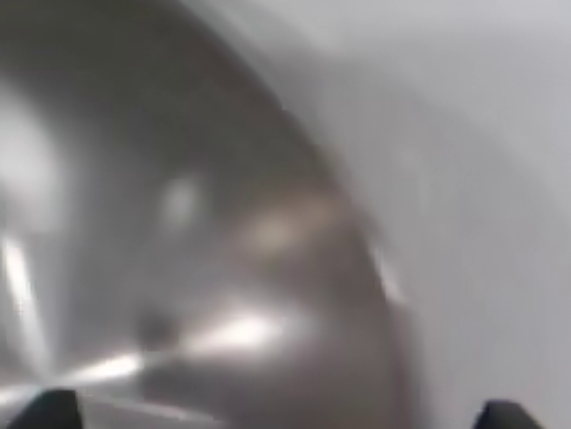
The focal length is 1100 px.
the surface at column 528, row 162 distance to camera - 11.6 inches
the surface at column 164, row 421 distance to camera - 12.1 inches
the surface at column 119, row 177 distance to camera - 11.7 inches
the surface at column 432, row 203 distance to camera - 11.8 inches
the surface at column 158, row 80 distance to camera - 10.5 inches
